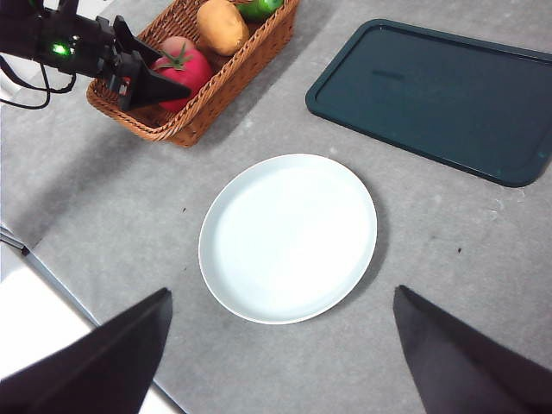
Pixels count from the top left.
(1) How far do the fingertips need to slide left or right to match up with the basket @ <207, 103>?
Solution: My estimate is 9.2 cm left.
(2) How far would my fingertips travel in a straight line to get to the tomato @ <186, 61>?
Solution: The fingertips are 43.0 cm from the tomato @ <186, 61>.
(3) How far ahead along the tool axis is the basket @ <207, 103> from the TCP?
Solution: Something like 38.4 cm.
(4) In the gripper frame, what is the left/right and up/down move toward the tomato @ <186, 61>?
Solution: To center the tomato @ <186, 61> on the tool axis, the gripper moves 11.8 cm left and 6.4 cm up.
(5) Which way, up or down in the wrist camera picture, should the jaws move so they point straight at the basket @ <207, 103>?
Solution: Go up to aim at the basket @ <207, 103>.
